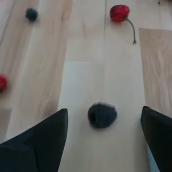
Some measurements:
### From the wrist camera view, how far is the dark berry at x=102, y=114 from the fingertips? Answer in cm.
My estimate: 2.6 cm.

